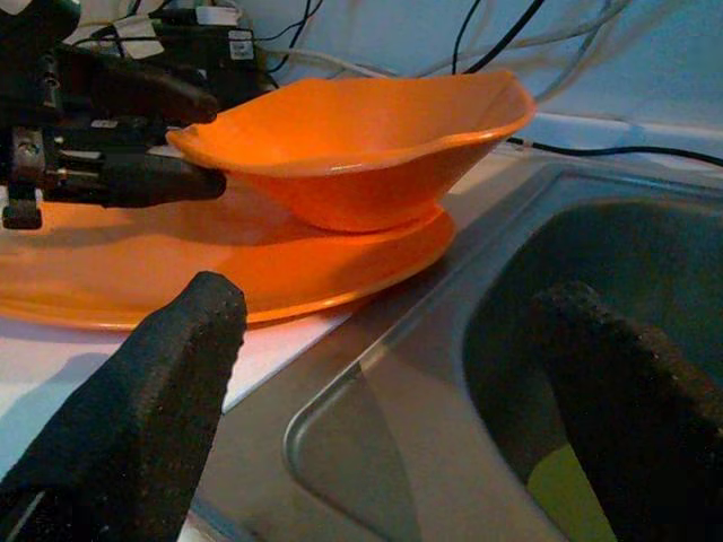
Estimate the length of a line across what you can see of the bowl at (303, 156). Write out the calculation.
True size ≈ 14.8 cm
Opposite edges: (194, 161), (490, 149)
Size in pixels = √((490 − 194)² + (161 − 149)²) = 296 px
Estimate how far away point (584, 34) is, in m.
0.424
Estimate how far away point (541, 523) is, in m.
0.114
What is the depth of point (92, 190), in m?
0.216
